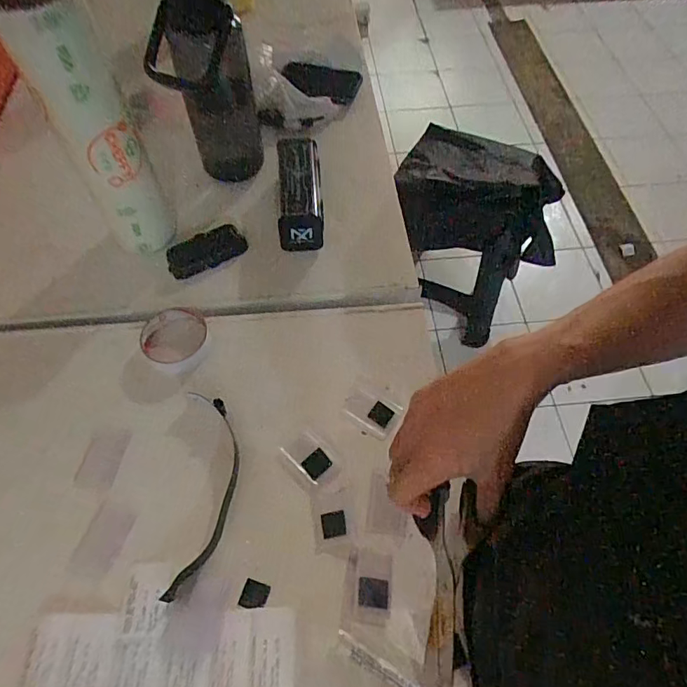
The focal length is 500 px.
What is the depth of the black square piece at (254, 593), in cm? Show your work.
Edges: (257, 580), (247, 609)
Real span ~ 2.9 cm
Span in pixels = sqrt((257 - 247)**2 + (609 - 580)**2) = 31 px
Depth = focal length * real span / span in pixels = 500 * 2.9 / 31 = 46.8 cm
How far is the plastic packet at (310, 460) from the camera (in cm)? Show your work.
Edges: (299, 434), (336, 485)
Real span ~ 6.9 cm
Span in pixels = sqrt((336 - 299)**2 + (485 - 434)**2) = 63 px
Depth = focal length * real span / span in pixels = 500 * 6.9 / 63 = 54.8 cm
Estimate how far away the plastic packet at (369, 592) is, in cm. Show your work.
Edges: (371, 550), (364, 624)
Real span ~ 7.2 cm
Span in pixels = sqrt((371 - 364)**2 + (624 - 550)**2) = 74 px
Depth = focal length * real span / span in pixels = 500 * 7.2 / 74 = 48.6 cm
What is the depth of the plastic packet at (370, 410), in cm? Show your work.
Edges: (345, 399), (397, 424)
Real span ~ 6.8 cm
Span in pixels = sqrt((397 - 345)**2 + (424 - 399)**2) = 58 px
Depth = focal length * real span / span in pixels = 500 * 6.8 / 58 = 58.6 cm
